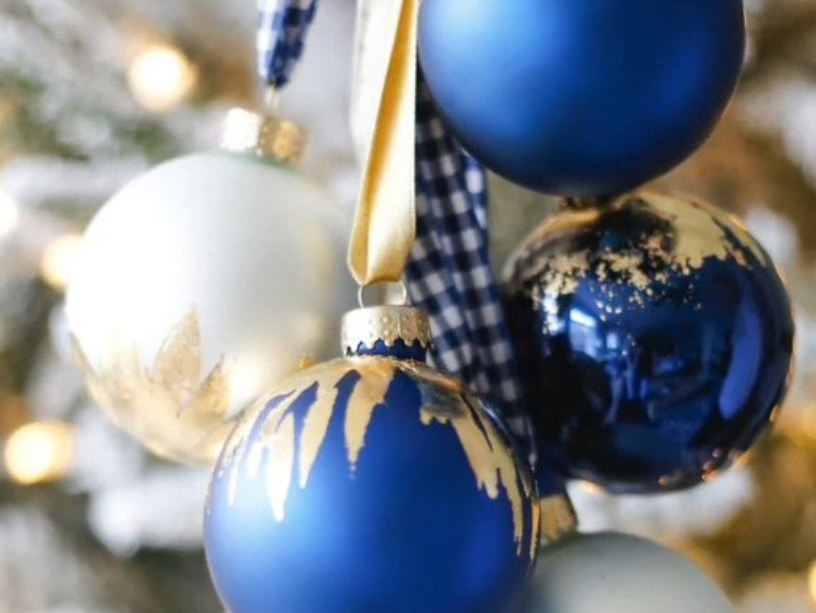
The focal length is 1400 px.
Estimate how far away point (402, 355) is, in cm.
28.7
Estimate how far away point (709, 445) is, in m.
0.31
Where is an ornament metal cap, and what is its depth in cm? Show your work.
Pixel: (386, 331)
Edge pixels: (343, 331), (429, 331)
Span in pixels = 429 − 343 = 86 px
True span ≈ 1.8 cm
Depth = focal length × true span ÷ span in pixels = 1400 × 1.8 ÷ 86 = 29.3 cm
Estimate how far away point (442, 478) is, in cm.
26.4
